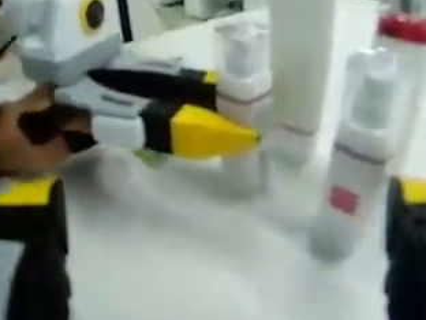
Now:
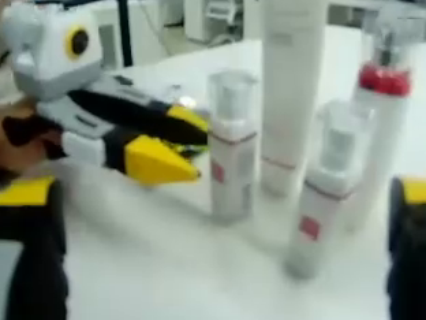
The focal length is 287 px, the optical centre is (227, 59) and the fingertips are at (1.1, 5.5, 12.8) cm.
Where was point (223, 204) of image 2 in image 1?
[238, 177]
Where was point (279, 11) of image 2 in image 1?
out of view
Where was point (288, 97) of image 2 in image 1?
[303, 51]
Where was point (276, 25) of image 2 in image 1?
out of view
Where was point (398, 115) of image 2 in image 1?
[424, 68]
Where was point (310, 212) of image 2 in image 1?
[342, 180]
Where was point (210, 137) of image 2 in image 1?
[220, 100]
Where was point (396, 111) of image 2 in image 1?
[422, 63]
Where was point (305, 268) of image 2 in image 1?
[337, 246]
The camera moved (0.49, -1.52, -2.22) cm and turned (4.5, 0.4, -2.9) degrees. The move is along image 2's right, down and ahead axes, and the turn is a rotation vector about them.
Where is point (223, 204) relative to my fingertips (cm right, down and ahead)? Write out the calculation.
Match in image 1: (238, 177)
Lens distortion: too large to triangulate
Depth ≈ 19.8 cm
Right of the camera ≈ -0.3 cm
Down from the camera ≈ 11.0 cm
Offset = (right, down, depth) - fingertips = (-0.3, 11.0, 19.8) - (1.1, 5.5, 12.8) = (-1.4, 5.5, 7.0) cm
Would the fingertips close on that exact spot? no
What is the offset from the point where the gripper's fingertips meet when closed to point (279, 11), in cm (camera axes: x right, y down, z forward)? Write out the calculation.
Match in image 1: out of view, so can't triangulate
Depth ≈ 20.3 cm
Right of the camera = (x - centre x) · depth / focal length = (279 - 227) · 20.3 / 287 = 3.7 cm
Down from the camera = (y - centre y) · depth / focal length = (11 - 59) · 20.3 / 287 = -3.4 cm
Offset = (right, down, depth) - fingertips = (3.7, -3.4, 20.3) - (1.1, 5.5, 12.8) = (2.6, -8.9, 7.5) cm
Would the fingertips close on that exact spot? no
